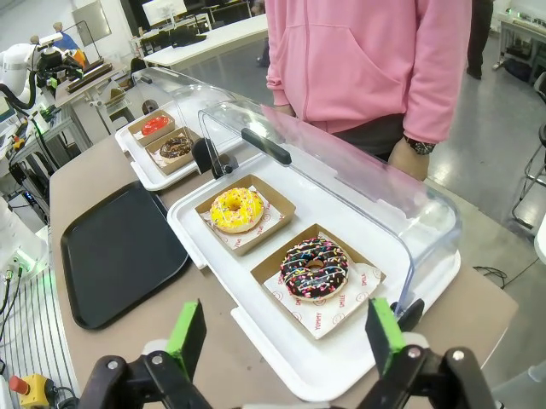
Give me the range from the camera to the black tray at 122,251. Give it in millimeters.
556 mm
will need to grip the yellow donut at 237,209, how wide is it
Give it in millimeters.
93 mm
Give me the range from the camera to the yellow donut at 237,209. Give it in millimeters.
536 mm
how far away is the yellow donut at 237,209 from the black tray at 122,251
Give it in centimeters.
25.1 cm
